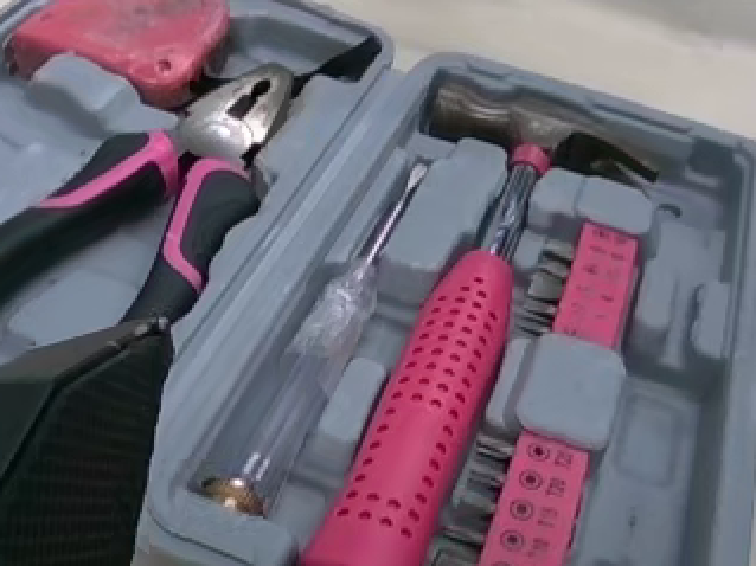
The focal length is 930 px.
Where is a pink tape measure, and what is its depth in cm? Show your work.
Location: (119, 34)
Endpoints: (40, 9), (218, 50)
Apparent span = √((218 − 40)² + (50 − 9)²) = 183 px
Actual span ≈ 5.9 cm
Distance = focal length × actual span / apparent span = 930 × 5.9 / 183 = 30.0 cm
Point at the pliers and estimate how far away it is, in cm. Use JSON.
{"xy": [60, 235], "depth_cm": 23.5}
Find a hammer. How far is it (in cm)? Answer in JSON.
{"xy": [439, 415], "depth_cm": 20.7}
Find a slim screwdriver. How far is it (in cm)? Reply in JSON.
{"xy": [335, 325], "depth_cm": 22.6}
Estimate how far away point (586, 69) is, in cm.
35.4
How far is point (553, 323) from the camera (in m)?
0.234
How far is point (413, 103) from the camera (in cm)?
29.2
